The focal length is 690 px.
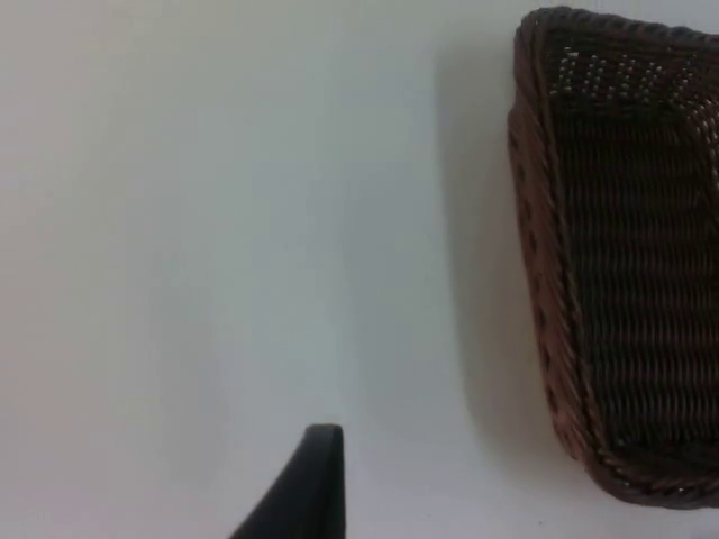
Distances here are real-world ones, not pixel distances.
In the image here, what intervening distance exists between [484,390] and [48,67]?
1.026 feet

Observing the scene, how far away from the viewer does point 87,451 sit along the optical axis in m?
0.330

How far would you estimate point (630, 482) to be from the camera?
0.327 metres

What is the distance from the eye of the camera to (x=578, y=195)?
1.478 ft

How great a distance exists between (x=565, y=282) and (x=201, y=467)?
0.206 metres

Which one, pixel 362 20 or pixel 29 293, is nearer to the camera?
pixel 29 293

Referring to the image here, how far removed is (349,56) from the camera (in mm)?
462

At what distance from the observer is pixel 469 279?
420mm

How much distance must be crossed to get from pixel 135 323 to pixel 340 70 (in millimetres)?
215

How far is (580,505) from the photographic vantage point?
38.2 centimetres

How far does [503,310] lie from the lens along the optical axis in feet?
1.368

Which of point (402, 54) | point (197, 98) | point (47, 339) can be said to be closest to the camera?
point (47, 339)

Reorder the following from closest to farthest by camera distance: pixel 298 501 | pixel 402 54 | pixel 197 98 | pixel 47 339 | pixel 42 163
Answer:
pixel 298 501, pixel 47 339, pixel 42 163, pixel 197 98, pixel 402 54

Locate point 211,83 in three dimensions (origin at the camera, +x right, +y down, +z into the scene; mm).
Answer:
(-94, -122, 427)

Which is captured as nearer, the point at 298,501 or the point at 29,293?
the point at 298,501

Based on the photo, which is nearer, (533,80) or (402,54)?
(533,80)

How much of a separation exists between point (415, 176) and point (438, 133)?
40mm

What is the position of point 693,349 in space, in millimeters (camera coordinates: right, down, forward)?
(202, 42, 427)

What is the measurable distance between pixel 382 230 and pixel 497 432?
135 mm

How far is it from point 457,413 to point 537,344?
0.066 m

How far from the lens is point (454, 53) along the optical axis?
1.600ft

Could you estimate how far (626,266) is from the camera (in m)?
0.439

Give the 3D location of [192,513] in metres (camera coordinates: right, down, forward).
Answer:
(-0.082, 0.110, 0.331)
